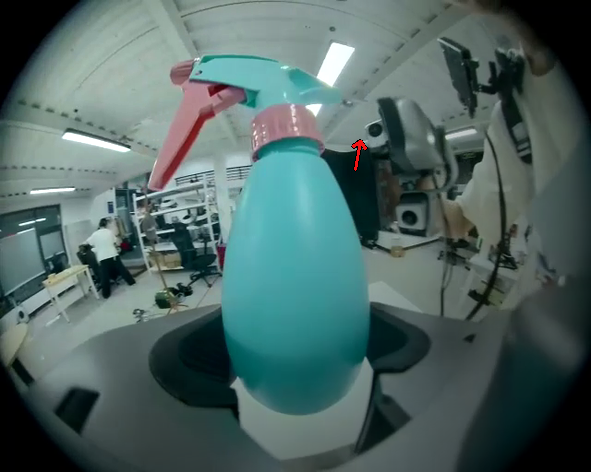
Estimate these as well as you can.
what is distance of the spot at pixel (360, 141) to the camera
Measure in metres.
I'd say 3.36 meters.

